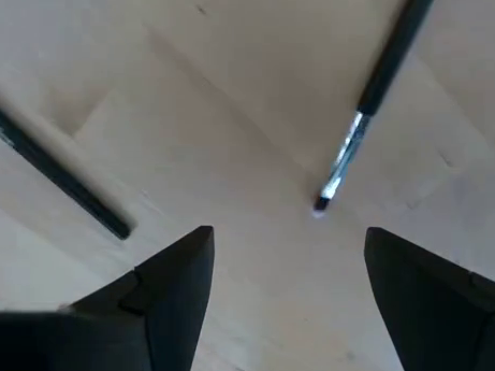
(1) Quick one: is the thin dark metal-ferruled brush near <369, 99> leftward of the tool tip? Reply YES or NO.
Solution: NO
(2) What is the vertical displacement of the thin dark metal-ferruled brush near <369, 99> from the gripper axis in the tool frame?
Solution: up by 0.042 m
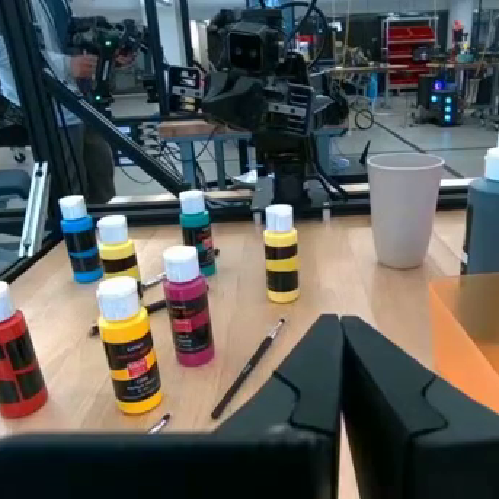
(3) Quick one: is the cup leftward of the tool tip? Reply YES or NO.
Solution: NO
